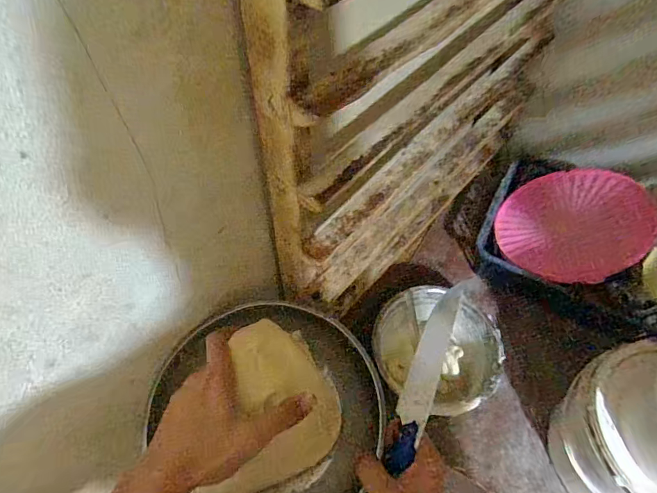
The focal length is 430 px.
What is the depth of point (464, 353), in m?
0.643
